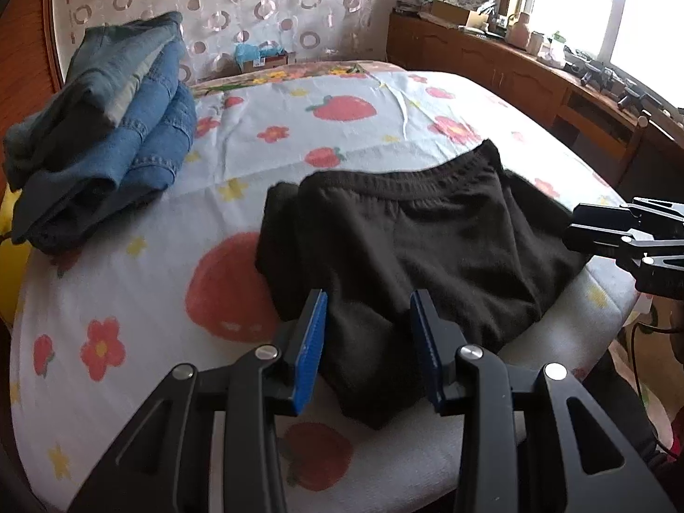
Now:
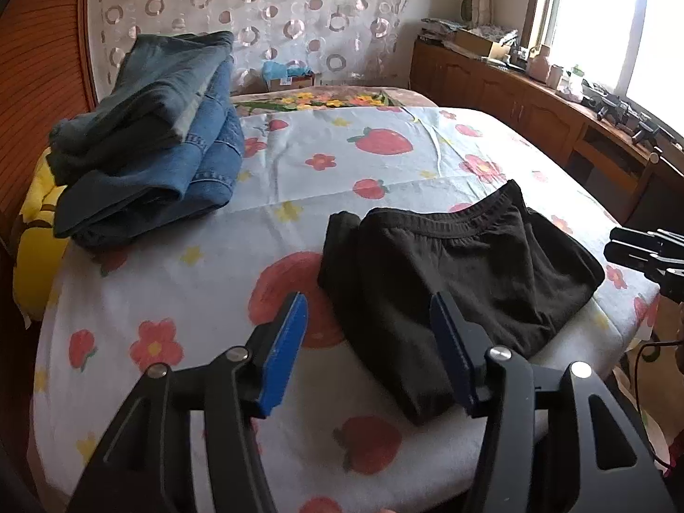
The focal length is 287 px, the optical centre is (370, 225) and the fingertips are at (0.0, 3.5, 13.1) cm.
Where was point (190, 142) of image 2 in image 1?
[126, 127]
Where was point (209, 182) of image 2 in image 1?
[148, 166]
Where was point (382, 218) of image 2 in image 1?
[319, 179]
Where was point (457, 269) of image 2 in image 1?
[418, 236]
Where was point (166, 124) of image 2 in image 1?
[97, 111]
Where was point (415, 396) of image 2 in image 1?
[366, 395]
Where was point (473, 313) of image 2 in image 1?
[438, 288]
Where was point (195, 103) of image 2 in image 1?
[132, 86]
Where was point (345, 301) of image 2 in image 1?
[284, 285]
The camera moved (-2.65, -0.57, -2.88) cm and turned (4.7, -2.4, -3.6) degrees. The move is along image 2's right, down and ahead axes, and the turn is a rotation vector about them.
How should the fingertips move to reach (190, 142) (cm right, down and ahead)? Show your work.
In image 1: (126, 127)
Lens distortion: too large to triangulate
Depth ≈ 18.3 cm
Right of the camera ≈ -13.9 cm
Down from the camera ≈ -6.4 cm
Offset = (right, down, depth) - fingertips = (-13.9, -6.4, 18.3) - (0.0, 3.5, 13.1) = (-13.9, -9.9, 5.2) cm
Is that point where the fingertips would close? no
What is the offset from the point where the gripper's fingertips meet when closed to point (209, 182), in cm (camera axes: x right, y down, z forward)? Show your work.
In image 1: (148, 166)
Lens distortion: too large to triangulate
Depth ≈ 20.0 cm
Right of the camera ≈ -12.8 cm
Down from the camera ≈ -3.4 cm
Offset = (right, down, depth) - fingertips = (-12.8, -3.4, 20.0) - (0.0, 3.5, 13.1) = (-12.8, -6.9, 6.9) cm
Is that point where the fingertips would close? no
